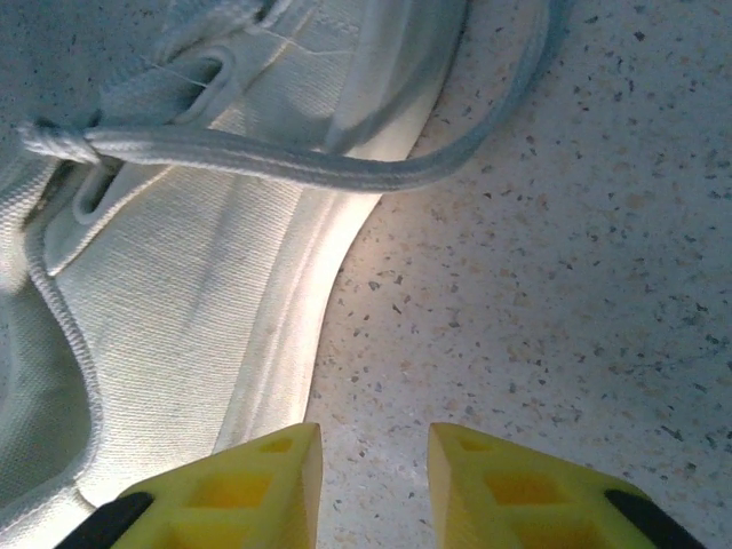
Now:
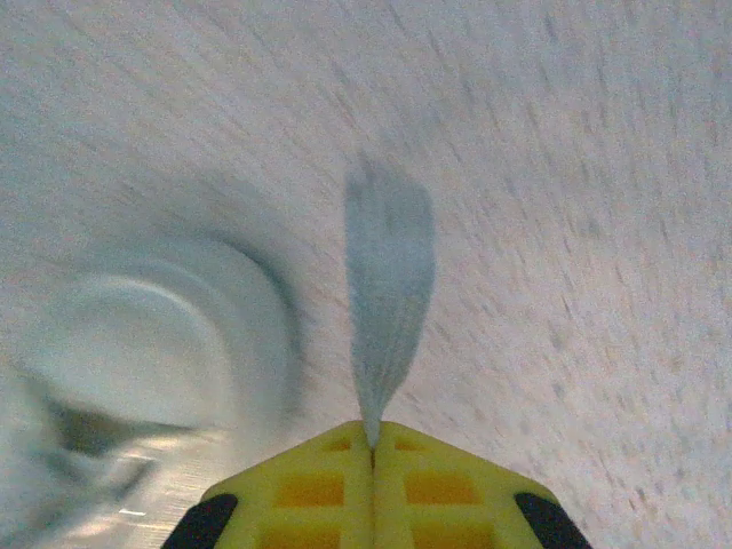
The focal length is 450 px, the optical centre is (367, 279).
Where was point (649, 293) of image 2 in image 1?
out of view
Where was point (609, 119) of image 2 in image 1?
out of view
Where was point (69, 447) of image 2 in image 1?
out of view
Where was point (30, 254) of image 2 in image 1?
out of view
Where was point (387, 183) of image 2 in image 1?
out of view
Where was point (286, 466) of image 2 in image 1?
on the gripper
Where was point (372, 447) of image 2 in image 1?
on the gripper
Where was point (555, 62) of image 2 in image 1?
out of view
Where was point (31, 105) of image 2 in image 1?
out of view
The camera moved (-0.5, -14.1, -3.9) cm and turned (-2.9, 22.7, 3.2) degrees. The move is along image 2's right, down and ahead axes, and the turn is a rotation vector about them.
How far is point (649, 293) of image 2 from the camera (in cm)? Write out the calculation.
Same point in image 1: out of view, so can't triangulate
Depth by eye ≈ 16.4 cm
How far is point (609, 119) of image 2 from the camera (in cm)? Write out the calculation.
Same point in image 1: out of view, so can't triangulate
Depth by eye ≈ 16.2 cm
